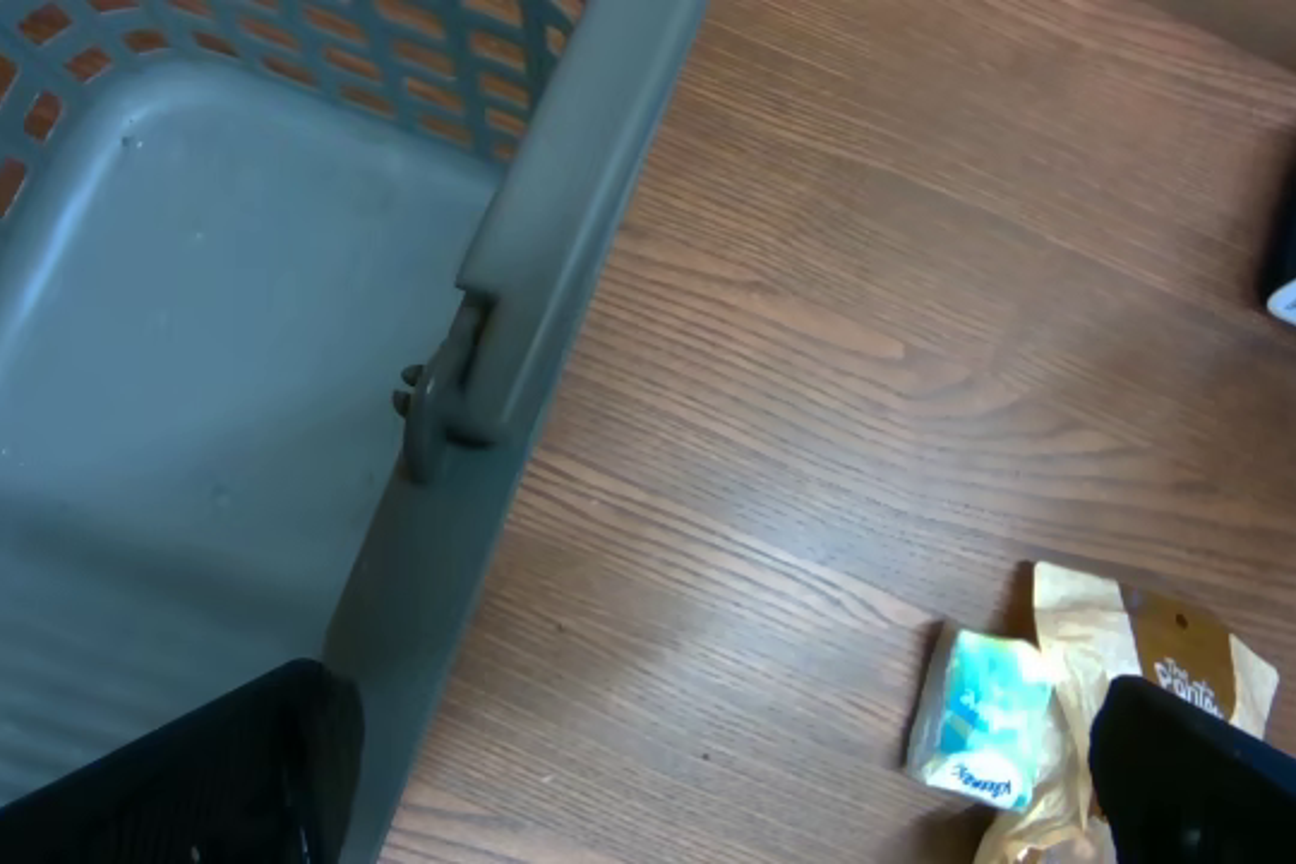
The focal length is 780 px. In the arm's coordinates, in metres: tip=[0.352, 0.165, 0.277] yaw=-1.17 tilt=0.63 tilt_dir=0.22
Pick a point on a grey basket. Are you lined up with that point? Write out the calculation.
Grey basket: at (188, 361)
Spot straight below the gripper: (639, 597)
Gap right in the picture: about -0.213 m
Gap up in the picture: about 0.107 m
Picture right, in the arm's axes = (cos(yaw), sin(yaw)) = (cos(-1.17), sin(-1.17)) = (0.390, -0.921)
Picture up, in the arm's axes = (-sin(yaw), cos(yaw)) = (0.921, 0.390)
Move = gap right * picture right + gap up * picture up = -0.213 * (0.390, -0.921) + 0.107 * (0.921, 0.390) = (0.015, 0.238) m
Goal = tip + move = (0.352, 0.165) + (0.015, 0.238) = (0.367, 0.403) m
Distance to move = sqrt(0.015^2 + 0.238^2) = 0.238 m
Lined up (within 0.02 m)? 0.238 >= 0.02, so no
